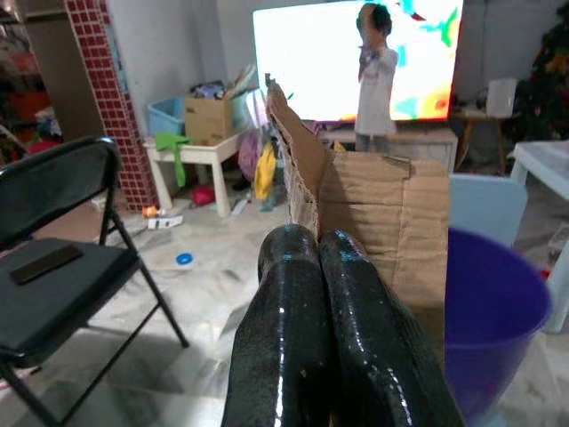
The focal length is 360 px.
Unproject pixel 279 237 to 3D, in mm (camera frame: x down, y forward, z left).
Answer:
(7, 95, 2)

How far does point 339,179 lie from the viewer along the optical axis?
0.491ft

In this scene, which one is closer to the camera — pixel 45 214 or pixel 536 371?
pixel 45 214

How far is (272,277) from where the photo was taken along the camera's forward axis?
0.071 meters

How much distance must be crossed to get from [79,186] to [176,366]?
0.610 metres

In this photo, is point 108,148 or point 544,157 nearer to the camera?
point 108,148

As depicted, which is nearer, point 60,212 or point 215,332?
point 60,212

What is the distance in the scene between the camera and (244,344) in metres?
0.062

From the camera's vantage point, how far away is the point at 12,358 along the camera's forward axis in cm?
75.6

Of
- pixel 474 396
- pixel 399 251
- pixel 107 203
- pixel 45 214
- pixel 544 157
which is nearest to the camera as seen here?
pixel 399 251

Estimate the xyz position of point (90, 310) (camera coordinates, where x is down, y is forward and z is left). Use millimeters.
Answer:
(235, 856, 471)

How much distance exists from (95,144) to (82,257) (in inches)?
12.98

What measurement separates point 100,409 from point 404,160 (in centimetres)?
116.4

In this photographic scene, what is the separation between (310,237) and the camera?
102mm

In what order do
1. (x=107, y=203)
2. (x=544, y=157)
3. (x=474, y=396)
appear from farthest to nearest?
(x=544, y=157), (x=107, y=203), (x=474, y=396)

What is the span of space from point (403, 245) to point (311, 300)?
0.088 metres

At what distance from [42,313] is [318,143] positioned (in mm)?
913

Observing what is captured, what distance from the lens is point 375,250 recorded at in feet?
0.465

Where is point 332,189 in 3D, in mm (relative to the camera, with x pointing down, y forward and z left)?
(-10, 149, -19)

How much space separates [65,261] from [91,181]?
241 millimetres

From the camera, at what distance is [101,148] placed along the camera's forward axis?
0.855 metres

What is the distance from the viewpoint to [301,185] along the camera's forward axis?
14.4cm

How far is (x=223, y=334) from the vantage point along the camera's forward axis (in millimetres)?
1208
